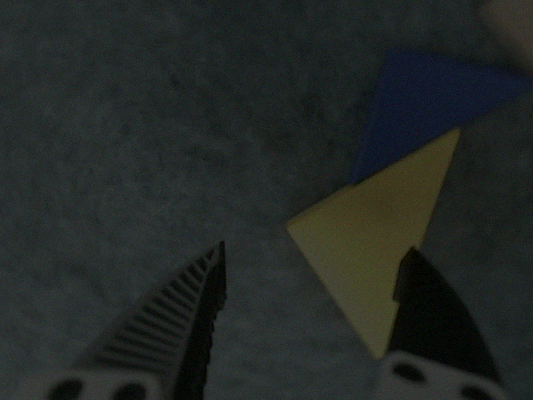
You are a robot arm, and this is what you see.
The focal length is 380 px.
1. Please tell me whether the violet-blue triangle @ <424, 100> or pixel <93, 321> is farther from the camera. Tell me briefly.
Pixel <93, 321>, I'd say.
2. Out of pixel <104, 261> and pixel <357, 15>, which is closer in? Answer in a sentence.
Pixel <357, 15> is nearer.
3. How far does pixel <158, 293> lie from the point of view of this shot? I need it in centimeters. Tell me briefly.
Roughly 9.9cm from the viewpoint.
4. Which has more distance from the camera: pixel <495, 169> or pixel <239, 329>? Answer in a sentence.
That's pixel <239, 329>.
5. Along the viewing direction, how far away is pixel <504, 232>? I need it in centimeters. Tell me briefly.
Roughly 14.7cm.
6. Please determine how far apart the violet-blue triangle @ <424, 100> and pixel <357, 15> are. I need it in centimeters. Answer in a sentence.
My estimate is 3.9cm.
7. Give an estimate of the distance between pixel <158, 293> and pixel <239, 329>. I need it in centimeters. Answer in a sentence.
That's roughly 8.6cm.
